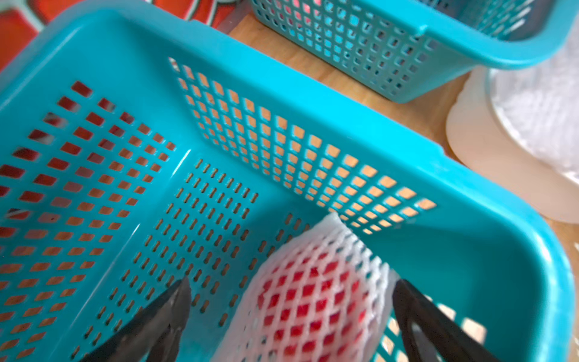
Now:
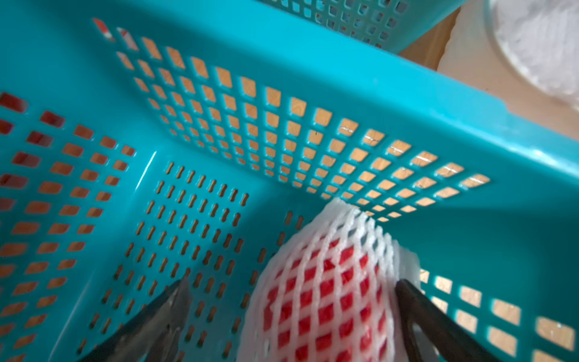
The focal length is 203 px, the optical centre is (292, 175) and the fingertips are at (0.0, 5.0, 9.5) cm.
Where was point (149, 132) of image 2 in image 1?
[188, 133]
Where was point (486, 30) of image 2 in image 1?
[485, 96]
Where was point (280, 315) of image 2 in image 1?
[269, 303]
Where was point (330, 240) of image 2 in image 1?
[320, 252]
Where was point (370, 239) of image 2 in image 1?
[355, 259]
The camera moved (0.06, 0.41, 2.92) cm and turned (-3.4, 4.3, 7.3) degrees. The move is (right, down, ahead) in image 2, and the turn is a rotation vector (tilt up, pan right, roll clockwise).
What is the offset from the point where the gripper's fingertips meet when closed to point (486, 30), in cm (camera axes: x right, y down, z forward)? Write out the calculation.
In image 1: (485, 96)
Lens distortion: small
Without the rotation = (485, 96) rotated by (3.4, -4.3, -7.3) degrees = (451, 65)
Parallax in x = 451 - 486 = -35 px
Pixels from centre = 451 - 292 = 159 px
Depth = (focal length * move right - pixels from centre * move ahead) / parallax = (203 * 0.06 - 159 * 2.92) / (-35) = (12.18 - 464.28) / (-35) = -452.1 / (-35) = 12.9 cm
Right of the camera ~ 12.4 cm
Down from the camera ~ -8.6 cm
Offset = (right, down, depth) - fingertips = (12.4, -8.6, 12.9) - (0.0, 5.0, 9.5) = (12.4, -13.6, 3.4) cm
If I closed now, would that point be between the fingertips? no
